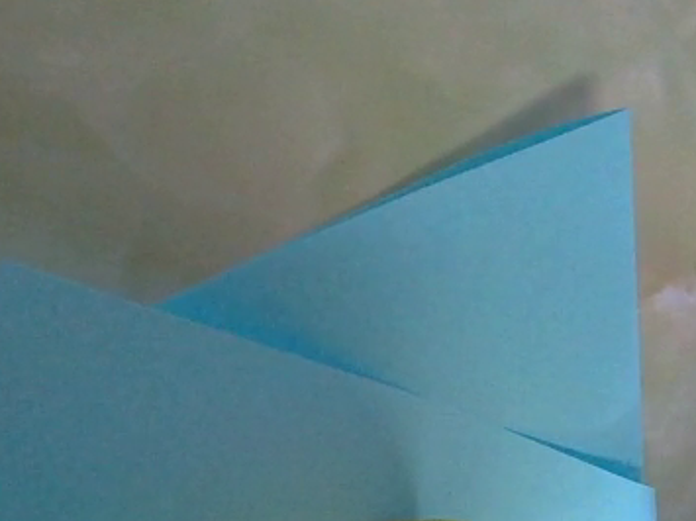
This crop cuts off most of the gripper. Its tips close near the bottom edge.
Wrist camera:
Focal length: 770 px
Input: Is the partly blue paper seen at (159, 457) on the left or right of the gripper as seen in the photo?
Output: left
